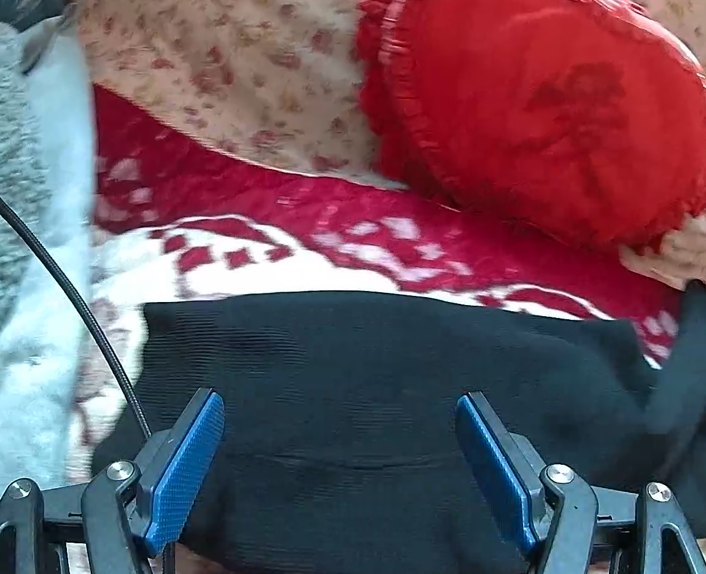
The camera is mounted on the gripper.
<question>Give me the range from the camera to pixel column 300, row 369.</question>
<answer>around 16.4 centimetres</answer>
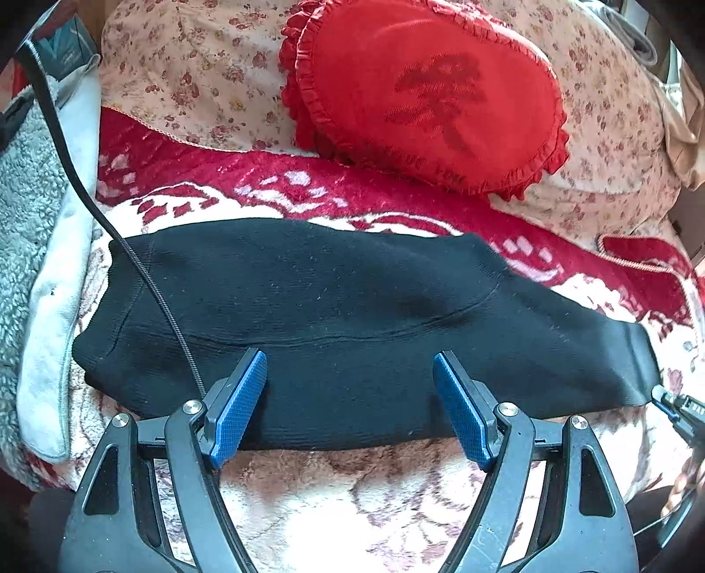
<question>Give me the range from the camera to pixel column 238, row 248.</question>
<answer>around 16.1 centimetres</answer>
